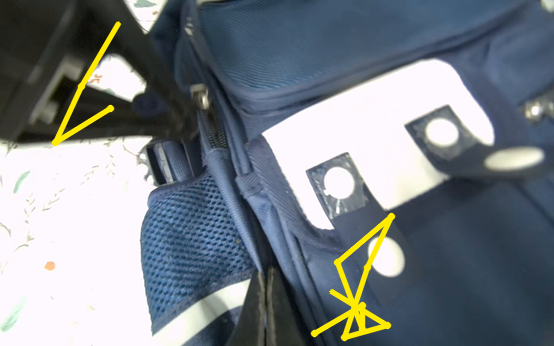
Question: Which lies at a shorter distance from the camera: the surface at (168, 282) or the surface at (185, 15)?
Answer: the surface at (168, 282)

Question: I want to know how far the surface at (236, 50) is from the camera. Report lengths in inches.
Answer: 4.7 in

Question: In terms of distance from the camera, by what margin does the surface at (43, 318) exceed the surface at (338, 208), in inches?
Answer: 2.4 in

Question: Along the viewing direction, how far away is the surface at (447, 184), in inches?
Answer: 3.5 in

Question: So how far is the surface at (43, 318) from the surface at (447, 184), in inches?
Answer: 11.1 in

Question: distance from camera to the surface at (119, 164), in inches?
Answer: 7.5 in

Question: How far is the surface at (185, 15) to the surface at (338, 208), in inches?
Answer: 6.5 in

